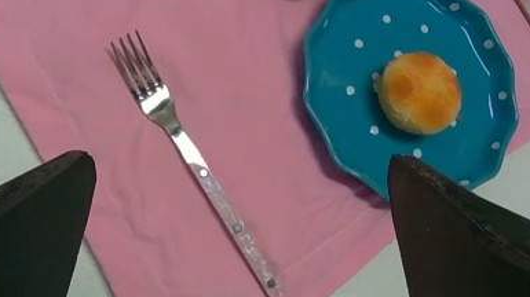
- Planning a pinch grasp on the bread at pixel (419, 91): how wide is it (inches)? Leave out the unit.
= 2.6
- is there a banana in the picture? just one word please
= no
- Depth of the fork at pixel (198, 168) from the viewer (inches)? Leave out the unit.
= 15.2
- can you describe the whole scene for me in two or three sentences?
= a fork with a pale, riveted handle lies on a pink cloth, next to a teal plate with white dots that holds a small golden bun. part of a pale surface shows around the cloth, and two dark gripper fingers reach in from the left and right edges.
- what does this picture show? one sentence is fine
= it's a view from above, between two dark gripper fingers, of a fork and a dotted teal plate with a small bun on a pink cloth.
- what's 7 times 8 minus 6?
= it's 50
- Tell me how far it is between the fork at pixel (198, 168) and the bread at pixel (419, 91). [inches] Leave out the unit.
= 6.8
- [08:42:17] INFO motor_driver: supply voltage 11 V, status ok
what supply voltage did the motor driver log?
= 11 v
